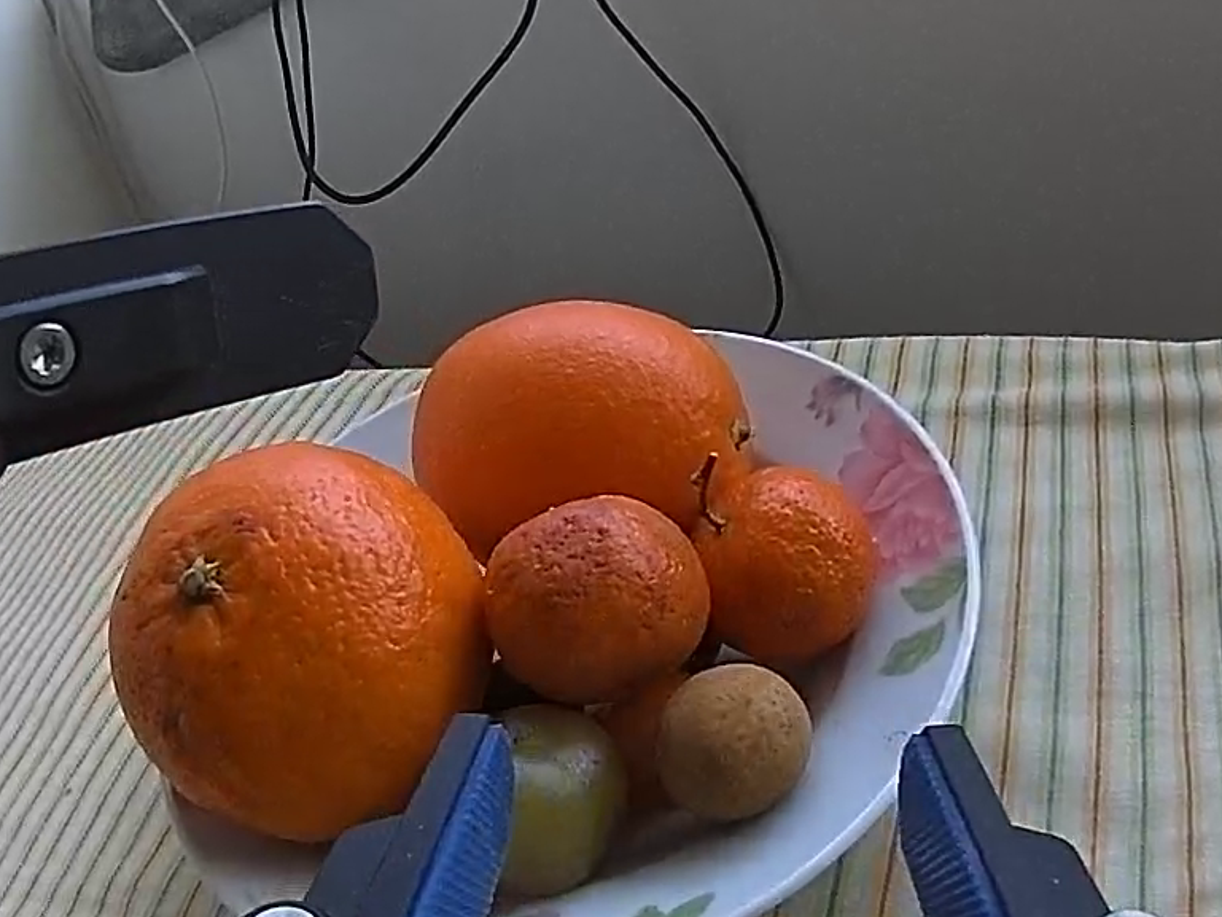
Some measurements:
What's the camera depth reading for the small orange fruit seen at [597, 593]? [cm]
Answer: 15.9 centimetres
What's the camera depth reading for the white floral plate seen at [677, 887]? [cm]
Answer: 14.7 centimetres
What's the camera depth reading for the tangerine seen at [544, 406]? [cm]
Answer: 18.9 centimetres
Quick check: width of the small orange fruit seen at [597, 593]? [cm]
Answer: 3.7 centimetres
